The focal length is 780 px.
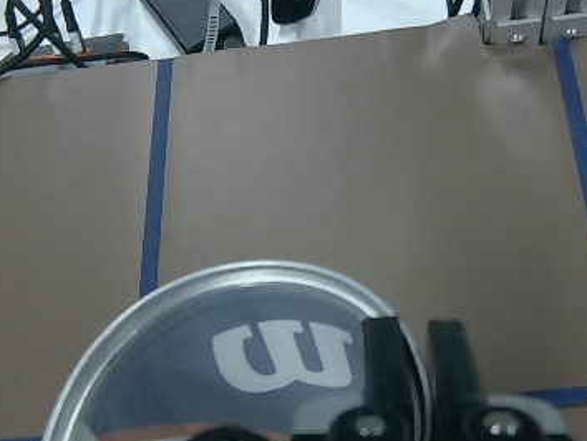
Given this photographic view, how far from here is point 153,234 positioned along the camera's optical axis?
453mm

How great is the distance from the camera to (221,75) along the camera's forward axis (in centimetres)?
49.4

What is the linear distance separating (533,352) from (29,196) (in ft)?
1.002

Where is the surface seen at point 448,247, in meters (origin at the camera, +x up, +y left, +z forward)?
(-0.015, -0.083, 0.413)

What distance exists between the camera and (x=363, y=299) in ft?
0.608

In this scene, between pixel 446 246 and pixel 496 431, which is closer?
pixel 496 431

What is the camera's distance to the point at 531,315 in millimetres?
388

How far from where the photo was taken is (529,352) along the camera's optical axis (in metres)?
0.380

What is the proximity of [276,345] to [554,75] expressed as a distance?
31.7 centimetres

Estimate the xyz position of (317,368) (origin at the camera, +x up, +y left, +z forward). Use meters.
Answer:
(-0.038, -0.006, 0.202)

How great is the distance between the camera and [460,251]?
0.411 m

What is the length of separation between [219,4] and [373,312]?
449 millimetres

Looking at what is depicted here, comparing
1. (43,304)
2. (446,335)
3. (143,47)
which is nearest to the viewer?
(446,335)

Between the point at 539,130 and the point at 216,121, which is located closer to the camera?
the point at 539,130

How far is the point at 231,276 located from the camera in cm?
18.8

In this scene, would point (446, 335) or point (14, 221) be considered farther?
point (14, 221)

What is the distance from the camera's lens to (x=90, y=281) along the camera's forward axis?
17.62 inches

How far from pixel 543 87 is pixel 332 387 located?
0.979 ft

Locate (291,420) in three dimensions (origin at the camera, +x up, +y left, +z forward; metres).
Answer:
(-0.052, 0.000, 0.207)

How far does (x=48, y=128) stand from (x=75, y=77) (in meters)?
0.040

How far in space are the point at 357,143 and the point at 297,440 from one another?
352mm

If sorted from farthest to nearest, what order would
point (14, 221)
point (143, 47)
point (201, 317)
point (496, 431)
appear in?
1. point (143, 47)
2. point (14, 221)
3. point (201, 317)
4. point (496, 431)

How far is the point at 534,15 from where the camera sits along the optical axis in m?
0.435
